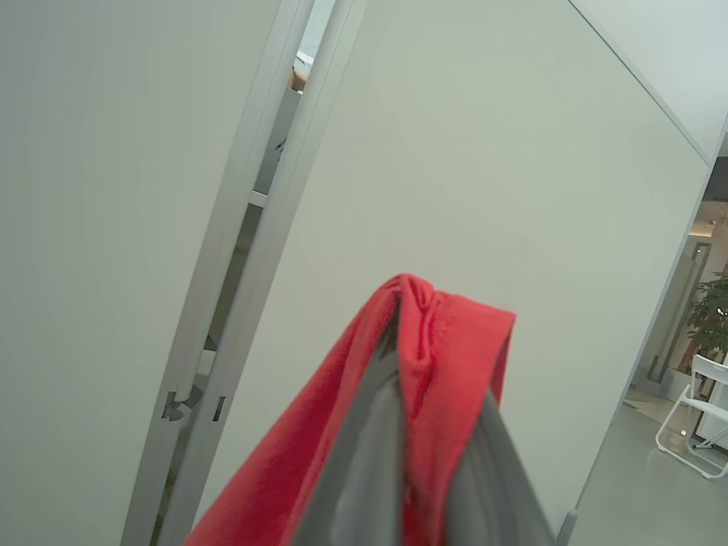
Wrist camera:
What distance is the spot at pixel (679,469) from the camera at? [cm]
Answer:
171.9 cm.
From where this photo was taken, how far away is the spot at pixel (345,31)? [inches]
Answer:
18.2 in.
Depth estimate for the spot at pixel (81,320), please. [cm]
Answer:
44.5 cm.
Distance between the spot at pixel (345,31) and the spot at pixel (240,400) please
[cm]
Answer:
49.2 cm.
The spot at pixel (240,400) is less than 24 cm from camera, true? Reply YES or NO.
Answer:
NO.
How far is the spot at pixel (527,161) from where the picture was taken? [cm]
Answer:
59.2 cm.
